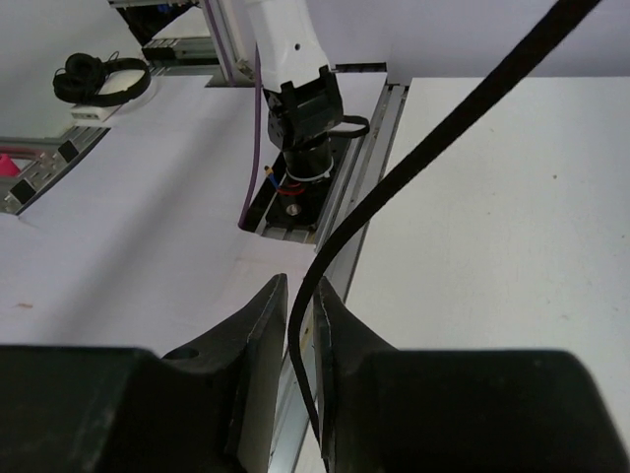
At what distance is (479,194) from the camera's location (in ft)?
1.537

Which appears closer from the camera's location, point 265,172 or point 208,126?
point 265,172

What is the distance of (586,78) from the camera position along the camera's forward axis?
1.948 feet

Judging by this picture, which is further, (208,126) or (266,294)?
(208,126)

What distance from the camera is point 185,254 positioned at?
1.587ft

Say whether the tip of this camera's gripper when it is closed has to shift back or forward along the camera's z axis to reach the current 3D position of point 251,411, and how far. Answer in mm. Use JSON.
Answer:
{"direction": "back", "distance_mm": 70}

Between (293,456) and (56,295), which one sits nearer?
(293,456)

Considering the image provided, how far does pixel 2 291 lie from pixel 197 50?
2.100 feet

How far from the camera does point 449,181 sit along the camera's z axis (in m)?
0.492

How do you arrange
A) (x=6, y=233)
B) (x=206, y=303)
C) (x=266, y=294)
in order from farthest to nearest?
(x=6, y=233)
(x=206, y=303)
(x=266, y=294)

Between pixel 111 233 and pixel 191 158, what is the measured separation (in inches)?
6.92

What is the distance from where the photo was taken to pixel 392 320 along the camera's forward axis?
0.376m

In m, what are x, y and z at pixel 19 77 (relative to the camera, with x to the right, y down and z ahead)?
(-0.893, -0.497, 1.150)

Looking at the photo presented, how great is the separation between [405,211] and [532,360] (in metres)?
0.450

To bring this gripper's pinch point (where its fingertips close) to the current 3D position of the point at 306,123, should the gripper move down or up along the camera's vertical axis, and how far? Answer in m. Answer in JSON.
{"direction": "up", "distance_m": 0.149}

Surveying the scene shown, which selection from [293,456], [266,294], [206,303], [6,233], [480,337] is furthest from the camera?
[6,233]

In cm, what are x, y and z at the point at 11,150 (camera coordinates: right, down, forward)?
(-56.5, -17.1, 70.7)

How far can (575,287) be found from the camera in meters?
0.367

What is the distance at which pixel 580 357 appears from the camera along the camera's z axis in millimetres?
323

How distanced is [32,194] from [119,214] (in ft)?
0.645

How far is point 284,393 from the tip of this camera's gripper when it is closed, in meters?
0.232

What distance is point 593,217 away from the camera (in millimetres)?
418

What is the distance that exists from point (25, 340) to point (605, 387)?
1.897 ft

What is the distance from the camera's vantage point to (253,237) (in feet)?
1.580

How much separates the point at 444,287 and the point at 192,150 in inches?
18.38

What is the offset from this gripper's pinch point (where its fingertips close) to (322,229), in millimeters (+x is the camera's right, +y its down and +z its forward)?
(15, -33, 323)

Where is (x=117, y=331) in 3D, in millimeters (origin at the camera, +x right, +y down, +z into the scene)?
(-218, 98, 422)
